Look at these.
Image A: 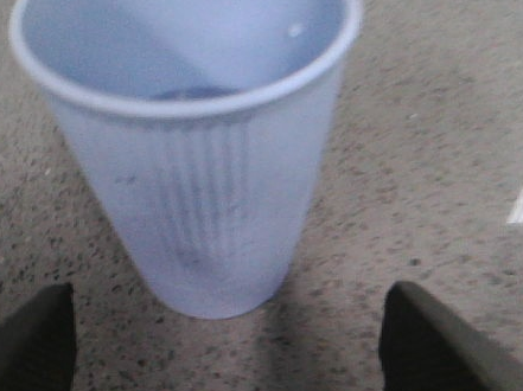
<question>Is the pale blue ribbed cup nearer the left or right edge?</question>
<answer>left</answer>
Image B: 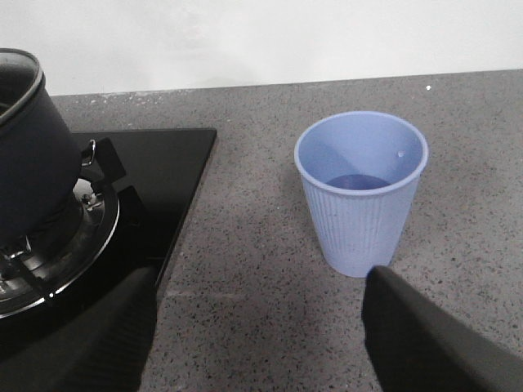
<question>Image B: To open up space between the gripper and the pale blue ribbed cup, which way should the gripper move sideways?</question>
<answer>left</answer>
